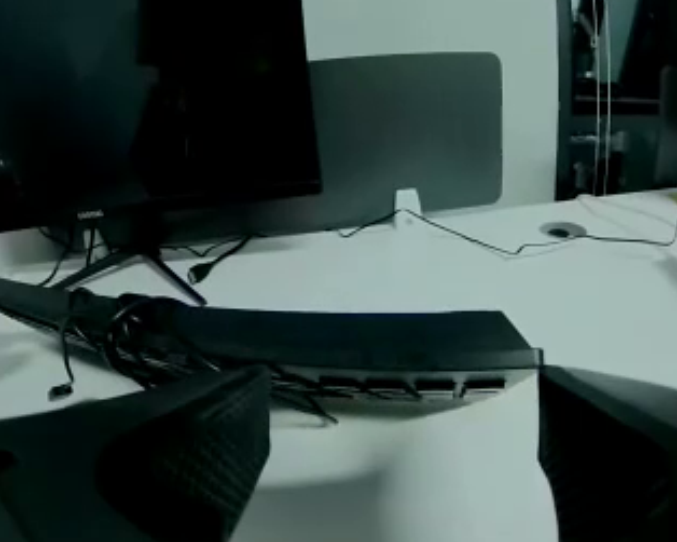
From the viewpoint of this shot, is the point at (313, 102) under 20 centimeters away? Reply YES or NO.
NO
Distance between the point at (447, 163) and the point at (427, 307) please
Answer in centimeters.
Roughly 25.4 centimeters
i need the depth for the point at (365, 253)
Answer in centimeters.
Roughly 43.3 centimeters
